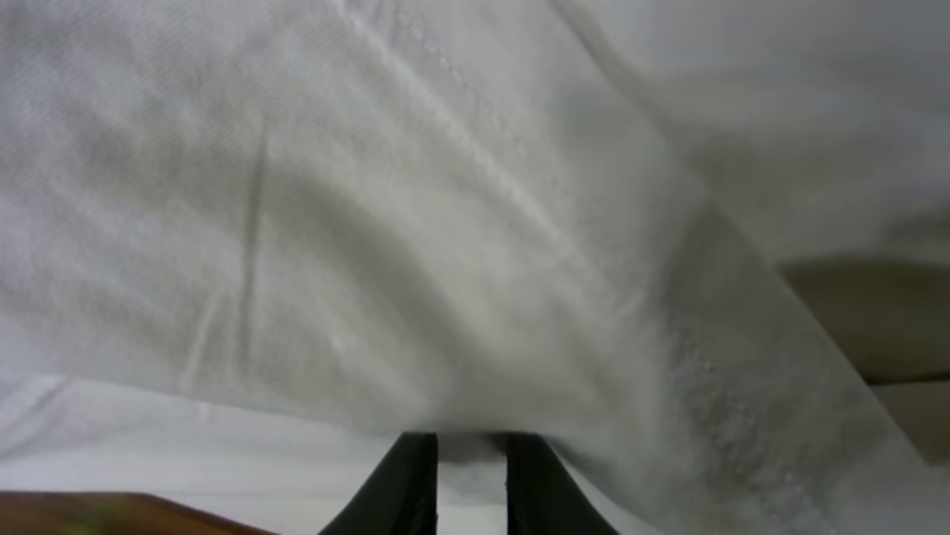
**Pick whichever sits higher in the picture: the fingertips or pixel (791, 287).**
pixel (791, 287)

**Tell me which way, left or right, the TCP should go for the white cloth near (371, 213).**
left

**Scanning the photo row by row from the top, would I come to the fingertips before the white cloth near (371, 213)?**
no

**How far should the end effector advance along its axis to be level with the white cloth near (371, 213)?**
about 0.6 cm

